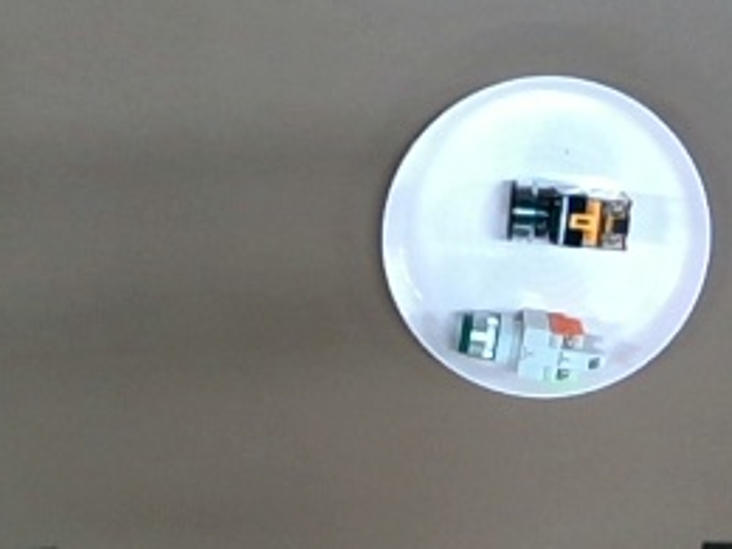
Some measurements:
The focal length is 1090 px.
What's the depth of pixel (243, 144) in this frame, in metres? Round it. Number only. 0.63
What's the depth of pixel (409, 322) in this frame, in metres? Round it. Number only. 0.63
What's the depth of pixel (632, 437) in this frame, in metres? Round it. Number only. 0.65
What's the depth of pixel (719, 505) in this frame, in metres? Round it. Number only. 0.66
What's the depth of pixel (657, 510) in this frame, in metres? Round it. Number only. 0.66
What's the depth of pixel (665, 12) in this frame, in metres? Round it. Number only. 0.59
